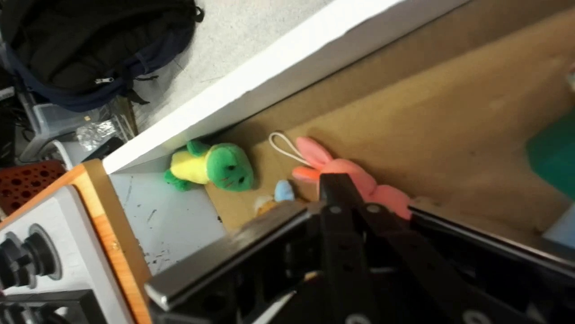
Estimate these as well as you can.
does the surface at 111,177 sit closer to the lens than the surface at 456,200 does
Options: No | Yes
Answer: No
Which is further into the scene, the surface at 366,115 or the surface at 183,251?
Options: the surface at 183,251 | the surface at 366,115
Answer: the surface at 183,251
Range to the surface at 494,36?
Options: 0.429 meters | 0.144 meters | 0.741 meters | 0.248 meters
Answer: 0.144 meters
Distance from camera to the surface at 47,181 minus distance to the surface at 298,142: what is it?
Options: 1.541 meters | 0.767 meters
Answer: 0.767 meters
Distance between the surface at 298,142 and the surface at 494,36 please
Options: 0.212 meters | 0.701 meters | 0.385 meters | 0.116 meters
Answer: 0.116 meters
